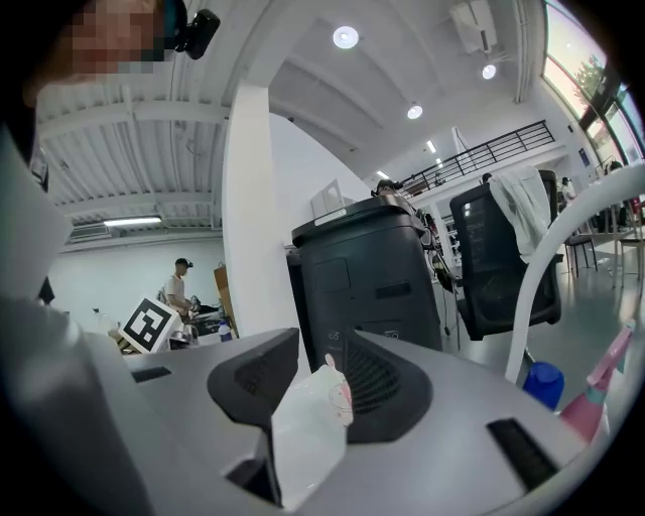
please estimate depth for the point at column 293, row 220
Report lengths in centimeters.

182.2 centimeters, roughly.

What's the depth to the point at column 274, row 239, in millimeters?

651 millimeters from the camera.

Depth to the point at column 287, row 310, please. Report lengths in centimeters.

Looks like 61.9 centimeters.

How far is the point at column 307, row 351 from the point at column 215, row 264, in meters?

Just about 3.734 meters.

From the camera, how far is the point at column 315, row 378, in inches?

About 15.0 inches from the camera.

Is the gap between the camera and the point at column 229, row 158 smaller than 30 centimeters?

Nope.

